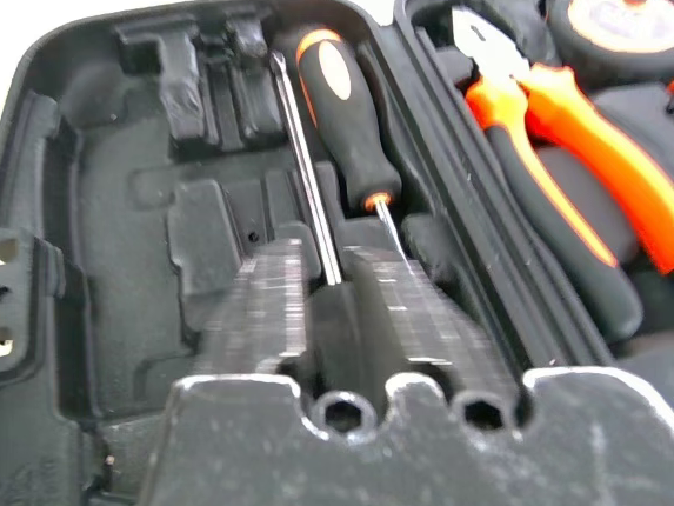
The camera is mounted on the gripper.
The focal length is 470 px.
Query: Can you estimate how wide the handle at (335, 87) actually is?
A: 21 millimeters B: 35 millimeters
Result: A
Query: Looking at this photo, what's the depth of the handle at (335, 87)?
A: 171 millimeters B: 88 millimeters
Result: A
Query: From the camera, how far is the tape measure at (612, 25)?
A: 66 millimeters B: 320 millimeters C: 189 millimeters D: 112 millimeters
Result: C
